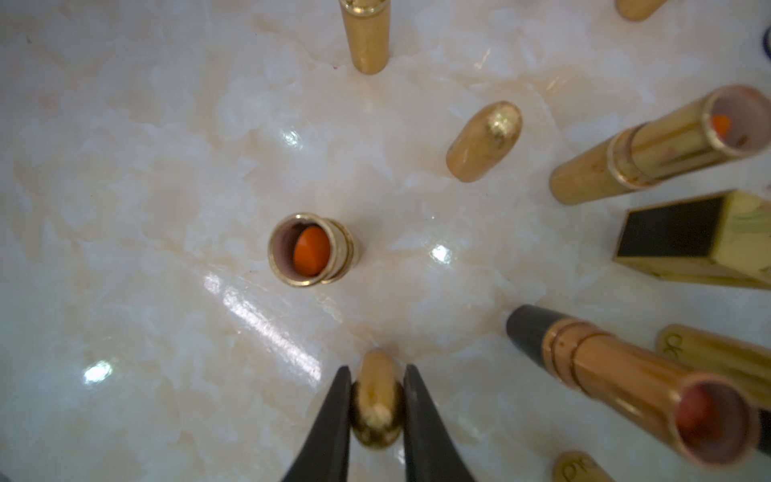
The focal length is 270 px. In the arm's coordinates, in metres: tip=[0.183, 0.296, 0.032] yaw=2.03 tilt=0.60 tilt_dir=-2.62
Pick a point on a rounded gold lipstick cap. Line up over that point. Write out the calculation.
Rounded gold lipstick cap: pixel (376, 401)
Where the gripper would land: (378, 385)
Gap right in the picture ≈ 0.000 m
Gap up in the picture ≈ 0.003 m
Picture right, in the arm's axes = (cos(yaw), sin(yaw)) = (cos(2.03), sin(2.03)) = (-0.443, 0.896)
Picture up, in the arm's axes = (-sin(yaw), cos(yaw)) = (-0.896, -0.443)
Move = gap right × picture right + gap up × picture up = 0.000 × (-0.443, 0.896) + 0.003 × (-0.896, -0.443) = (-0.003, -0.001) m
New position = tip + move = (0.183, 0.296) + (-0.003, -0.001) = (0.180, 0.295) m
Distance to move = √((-0.003)² + (-0.001)²) = 0.003 m
Lined up to begin with (within 0.02 m)? 0.003 < 0.02, so yes
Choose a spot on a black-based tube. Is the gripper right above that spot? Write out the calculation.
Black-based tube: pixel (625, 376)
Where the gripper would land: (378, 385)
Gap right in the picture ≈ 0.058 m
Gap up in the picture ≈ 0.015 m
Picture right, in the arm's axes = (cos(yaw), sin(yaw)) = (cos(2.03), sin(2.03)) = (-0.443, 0.896)
Picture up, in the arm's axes = (-sin(yaw), cos(yaw)) = (-0.896, -0.443)
Move = gap right × picture right + gap up × picture up = 0.058 × (-0.443, 0.896) + 0.015 × (-0.896, -0.443) = (-0.039, 0.045) m
New position = tip + move = (0.183, 0.296) + (-0.039, 0.045) = (0.144, 0.341) m
Distance to move = √((-0.039)² + 0.045²) = 0.060 m
Lined up (within 0.02 m)? 0.060 ≥ 0.02, so no
